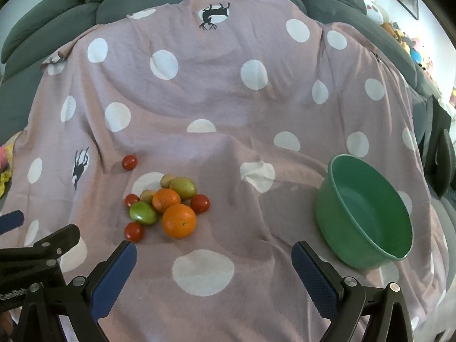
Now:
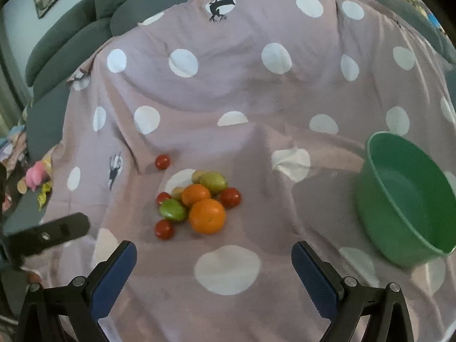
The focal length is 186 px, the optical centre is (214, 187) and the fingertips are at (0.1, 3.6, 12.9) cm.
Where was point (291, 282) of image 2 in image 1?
[262, 283]
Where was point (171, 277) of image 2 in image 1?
[149, 280]
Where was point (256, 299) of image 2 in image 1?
[232, 299]
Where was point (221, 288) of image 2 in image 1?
[198, 289]
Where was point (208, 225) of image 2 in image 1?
[181, 229]
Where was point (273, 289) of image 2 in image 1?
[247, 289]
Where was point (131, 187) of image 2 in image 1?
[97, 185]
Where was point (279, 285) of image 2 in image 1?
[251, 285]
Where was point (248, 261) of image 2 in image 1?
[221, 264]
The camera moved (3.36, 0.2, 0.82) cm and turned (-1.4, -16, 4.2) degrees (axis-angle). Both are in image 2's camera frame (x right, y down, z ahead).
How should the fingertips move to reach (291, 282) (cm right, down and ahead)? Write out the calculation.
In image 1: (262, 283)
Lens distortion: too large to triangulate
Depth by eye ~ 15.0 cm
Right of the camera ~ 7.3 cm
Down from the camera ~ 9.0 cm
Offset = (right, down, depth) - fingertips = (7.3, 9.0, 15.0) - (0.1, 3.6, 12.9) = (7.2, 5.4, 2.1) cm
Between the fingers? no
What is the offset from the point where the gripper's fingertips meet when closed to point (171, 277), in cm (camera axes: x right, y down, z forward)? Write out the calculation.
In image 1: (149, 280)
Lens distortion: too large to triangulate
Depth by eye ~ 18.0 cm
Right of the camera ~ -4.6 cm
Down from the camera ~ 9.7 cm
Offset = (right, down, depth) - fingertips = (-4.6, 9.7, 18.0) - (0.1, 3.6, 12.9) = (-4.7, 6.1, 5.1) cm
Between the fingers? no
